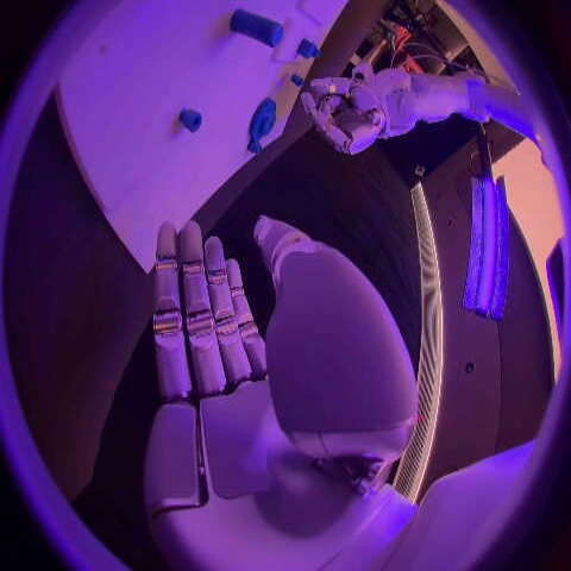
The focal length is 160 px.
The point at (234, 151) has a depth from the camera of 8 in.
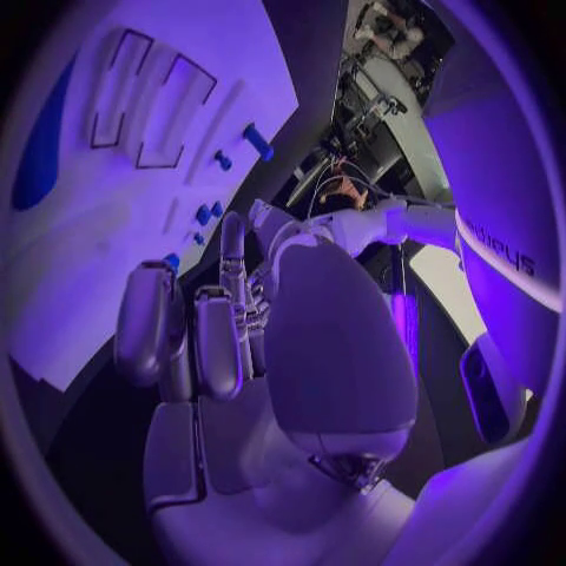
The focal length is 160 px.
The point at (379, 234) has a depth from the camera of 16 in.
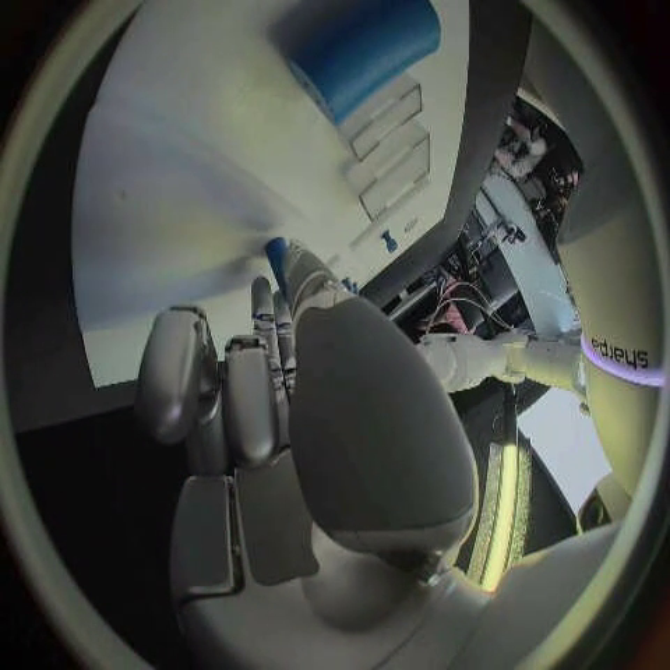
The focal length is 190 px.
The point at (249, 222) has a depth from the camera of 4 in.
